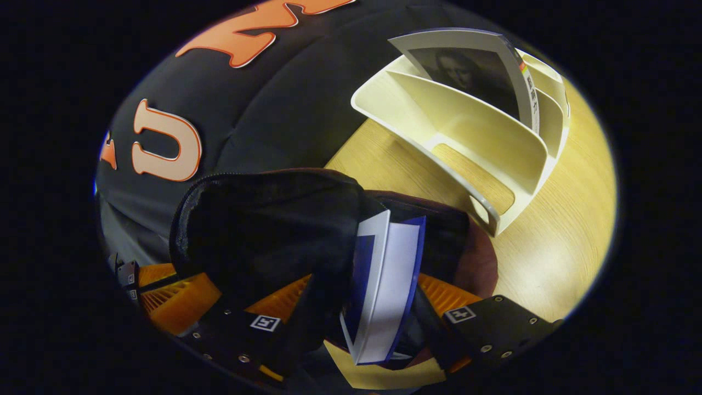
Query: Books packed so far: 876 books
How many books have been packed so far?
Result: 876 books
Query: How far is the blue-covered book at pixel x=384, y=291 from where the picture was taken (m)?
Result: 0.097
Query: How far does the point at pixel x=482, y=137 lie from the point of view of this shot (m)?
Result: 0.175
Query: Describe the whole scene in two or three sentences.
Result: A wide fisheye view shows a gripper with black and orange fingers around a book with a blue cover, next to an open black fabric item. A cream-coloured plastic holder with another book in it stands on a light wood surface. Black fabric with large orange letters fills the upper left.
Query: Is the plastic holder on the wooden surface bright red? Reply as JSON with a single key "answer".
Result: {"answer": "no"}
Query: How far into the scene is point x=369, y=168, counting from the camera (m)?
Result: 0.392
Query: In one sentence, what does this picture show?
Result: A gripper with orange fingers is at a blue-covered book by some black fabric, with a cream book holder on a wooden surface nearby.
